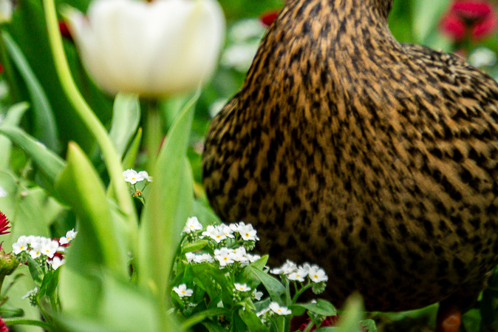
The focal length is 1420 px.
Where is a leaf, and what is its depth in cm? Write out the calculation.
Pixel: (165, 206)
Endpoints: (159, 299), (197, 91)
Apparent size = sqrt((197 - 159)**2 + (299 - 91)**2) = 211 px
Physical size ~ 8.0 cm
Distance = focal length * physical size / apparent size = 1420 * 8.0 / 211 = 53.8 cm
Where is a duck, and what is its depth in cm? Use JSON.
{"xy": [363, 92], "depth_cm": 62.2}
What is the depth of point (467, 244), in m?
0.617
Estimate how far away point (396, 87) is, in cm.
62.7
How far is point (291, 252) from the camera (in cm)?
63.4
